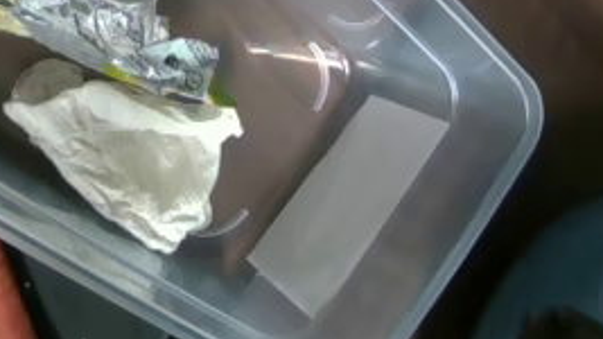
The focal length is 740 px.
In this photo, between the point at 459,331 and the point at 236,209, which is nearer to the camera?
the point at 236,209

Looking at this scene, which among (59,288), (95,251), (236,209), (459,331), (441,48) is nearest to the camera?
(95,251)

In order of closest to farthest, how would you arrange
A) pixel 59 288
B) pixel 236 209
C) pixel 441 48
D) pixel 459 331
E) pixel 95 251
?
pixel 95 251 < pixel 441 48 < pixel 59 288 < pixel 236 209 < pixel 459 331

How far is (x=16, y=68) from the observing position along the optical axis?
0.259 metres

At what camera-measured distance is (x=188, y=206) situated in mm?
273

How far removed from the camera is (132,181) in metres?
0.261

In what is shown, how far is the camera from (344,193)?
1.028 feet

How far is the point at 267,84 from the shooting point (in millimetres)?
322

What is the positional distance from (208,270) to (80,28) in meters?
0.129

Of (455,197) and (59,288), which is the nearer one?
(455,197)

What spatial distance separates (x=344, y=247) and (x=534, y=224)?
166 mm

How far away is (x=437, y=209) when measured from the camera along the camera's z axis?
27.8 cm

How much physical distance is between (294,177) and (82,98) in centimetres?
12.1

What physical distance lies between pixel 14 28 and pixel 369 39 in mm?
145

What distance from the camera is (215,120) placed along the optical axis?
0.270 meters

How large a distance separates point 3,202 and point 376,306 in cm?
13.5

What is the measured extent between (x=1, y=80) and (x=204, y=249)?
0.383ft

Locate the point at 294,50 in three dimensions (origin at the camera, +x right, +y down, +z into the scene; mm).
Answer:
(-4, -52, 325)

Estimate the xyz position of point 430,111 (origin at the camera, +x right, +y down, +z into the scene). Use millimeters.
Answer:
(49, -23, 299)

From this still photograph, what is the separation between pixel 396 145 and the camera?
30.6 centimetres

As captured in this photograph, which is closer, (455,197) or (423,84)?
(455,197)

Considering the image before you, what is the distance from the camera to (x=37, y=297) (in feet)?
0.964

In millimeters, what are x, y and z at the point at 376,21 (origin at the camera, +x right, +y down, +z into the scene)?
(27, -56, 281)
